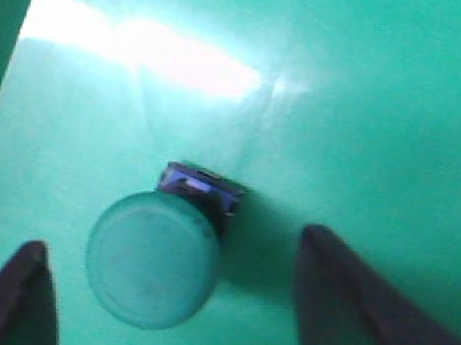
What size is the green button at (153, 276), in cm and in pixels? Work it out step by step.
Real size: about 3.7 cm
Edge pixels: (153, 192), (153, 328)
Size in pixels = 328 - 192 = 136 px
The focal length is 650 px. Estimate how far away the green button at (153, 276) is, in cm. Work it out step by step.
Depth = focal length * real size / size in pixels = 650 * 3.7 / 136 = 17.7 cm
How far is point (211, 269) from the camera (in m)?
0.181
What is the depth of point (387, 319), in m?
0.083
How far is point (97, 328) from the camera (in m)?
0.262
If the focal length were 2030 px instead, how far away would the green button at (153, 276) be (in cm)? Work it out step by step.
Depth = focal length * real size / size in pixels = 2030 * 3.7 / 136 = 55.2 cm
